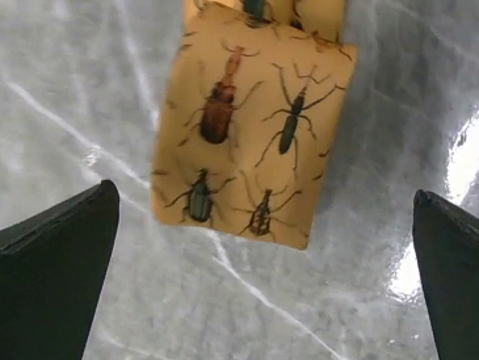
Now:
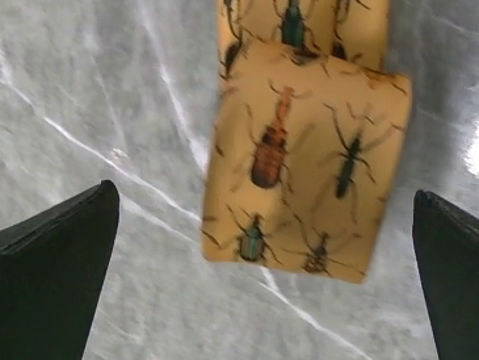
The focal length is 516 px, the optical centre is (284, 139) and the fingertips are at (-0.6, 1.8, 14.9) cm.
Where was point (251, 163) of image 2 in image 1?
[200, 118]
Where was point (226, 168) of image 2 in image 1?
[176, 122]
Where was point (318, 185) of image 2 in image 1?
[263, 141]
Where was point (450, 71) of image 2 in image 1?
[402, 54]
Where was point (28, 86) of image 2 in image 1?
out of view
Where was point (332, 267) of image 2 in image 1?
[275, 226]
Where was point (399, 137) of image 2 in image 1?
[341, 96]
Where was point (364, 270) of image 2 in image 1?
[306, 231]
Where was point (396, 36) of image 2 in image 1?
[352, 17]
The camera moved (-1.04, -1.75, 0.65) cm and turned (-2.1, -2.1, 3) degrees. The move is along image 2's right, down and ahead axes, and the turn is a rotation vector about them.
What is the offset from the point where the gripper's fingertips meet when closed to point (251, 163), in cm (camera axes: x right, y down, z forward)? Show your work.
Same point in image 1: (200, 118)
Lens distortion: small
Corrected for the turn = (200, 118) rotated by (2.1, 2.1, -3) degrees = (218, 103)
Shift in y = 103 - 163 = -60 px
Pixels from centre = 103 - 139 = -36 px
Depth = (focal length * move down - pixels from centre * move ahead) / shift = (516 * (-1.75) - (-36) * 0.65) / (-60) = (-903 - (-23.4)) / (-60) = -879.6 / (-60) = 14.7 cm
Right of the camera = (x - centre x) * depth / focal length = (251 - 284) * 14.7 / 516 = -0.9 cm
Down from the camera = (y - centre y) * depth / focal length = (163 - 139) * 14.7 / 516 = 0.7 cm
From the fingertips = (right, down, depth) - fingertips = (-0.9, 0.7, 14.7) - (-0.6, 1.8, 14.9) = (-0.3, -1.1, -0.2) cm
Between the fingers? maybe
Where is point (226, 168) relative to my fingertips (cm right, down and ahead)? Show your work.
Same point in image 1: (176, 122)
Lens distortion: small
Corrected for the turn = (176, 122) rotated by (2.1, 2.1, -3) degrees = (194, 108)
Shift in y = 108 - 168 = -60 px
Pixels from centre = 108 - 139 = -31 px
Depth = (focal length * move down - pixels from centre * move ahead) / shift = (516 * (-1.75) - (-31) * 0.65) / (-60) = (-903 - (-20.15)) / (-60) = -882.85 / (-60) = 14.7 cm
Right of the camera = (x - centre x) * depth / focal length = (226 - 284) * 14.7 / 516 = -1.7 cm
Down from the camera = (y - centre y) * depth / focal length = (168 - 139) * 14.7 / 516 = 0.8 cm
From the fingertips = (right, down, depth) - fingertips = (-1.7, 0.8, 14.7) - (-0.6, 1.8, 14.9) = (-1.1, -1.0, -0.2) cm
Between the fingers? maybe
